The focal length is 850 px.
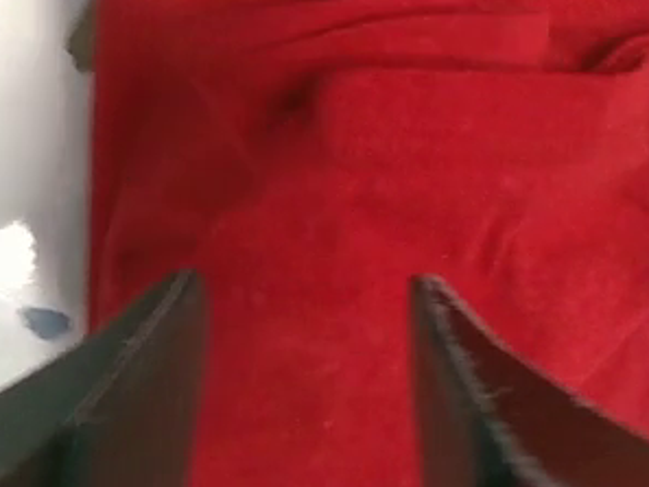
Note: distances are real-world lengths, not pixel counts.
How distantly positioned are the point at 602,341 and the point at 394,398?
0.089 m

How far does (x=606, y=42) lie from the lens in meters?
0.255

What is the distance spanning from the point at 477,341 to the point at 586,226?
16.6 centimetres

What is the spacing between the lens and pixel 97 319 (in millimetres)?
177

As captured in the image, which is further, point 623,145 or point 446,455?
point 623,145

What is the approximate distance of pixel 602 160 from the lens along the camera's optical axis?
0.828 feet

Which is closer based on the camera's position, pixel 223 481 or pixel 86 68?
pixel 86 68

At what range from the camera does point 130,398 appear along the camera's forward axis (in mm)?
99

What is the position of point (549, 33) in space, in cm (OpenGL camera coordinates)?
(6.5, 6.0, -23.8)

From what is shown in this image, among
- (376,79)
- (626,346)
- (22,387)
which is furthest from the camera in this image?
(626,346)

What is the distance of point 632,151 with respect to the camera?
0.866 ft

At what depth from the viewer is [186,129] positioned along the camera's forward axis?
17.1 cm

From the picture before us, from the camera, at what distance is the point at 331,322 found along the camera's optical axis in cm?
20.5

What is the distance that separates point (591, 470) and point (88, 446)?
4.6 cm

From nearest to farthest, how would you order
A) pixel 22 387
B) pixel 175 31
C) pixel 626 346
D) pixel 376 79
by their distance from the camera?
pixel 22 387
pixel 175 31
pixel 376 79
pixel 626 346

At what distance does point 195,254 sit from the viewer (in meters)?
0.177

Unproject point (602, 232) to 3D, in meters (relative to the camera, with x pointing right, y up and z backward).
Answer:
(0.088, 0.004, -0.270)

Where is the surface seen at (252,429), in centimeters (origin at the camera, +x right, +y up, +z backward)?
(-1.6, -4.2, -20.0)

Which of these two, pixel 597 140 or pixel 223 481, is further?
pixel 597 140

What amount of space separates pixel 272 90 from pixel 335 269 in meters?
0.046

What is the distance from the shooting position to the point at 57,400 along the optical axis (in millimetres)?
92

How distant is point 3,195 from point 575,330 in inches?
7.02
